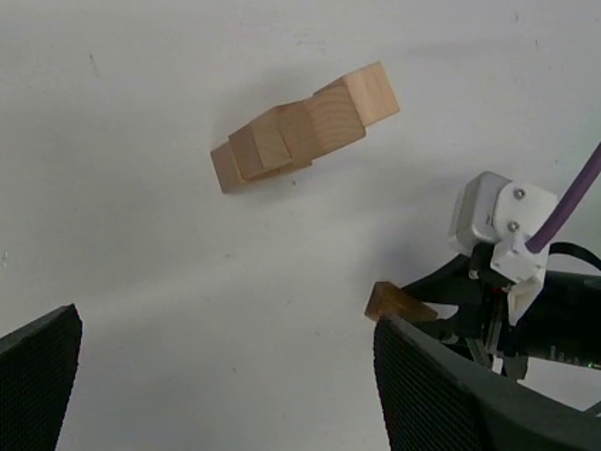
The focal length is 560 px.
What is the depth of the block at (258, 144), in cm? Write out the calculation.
Actual size ~ 3.0 cm
Endpoints: (250, 122), (269, 170)
Apparent size = sqrt((269 - 250)**2 + (170 - 122)**2) = 52 px
Depth = focal length * actual size / apparent size = 560 * 3.0 / 52 = 32.3 cm
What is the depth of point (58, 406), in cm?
13.5
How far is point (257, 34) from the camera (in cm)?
41.1
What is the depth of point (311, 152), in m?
0.289
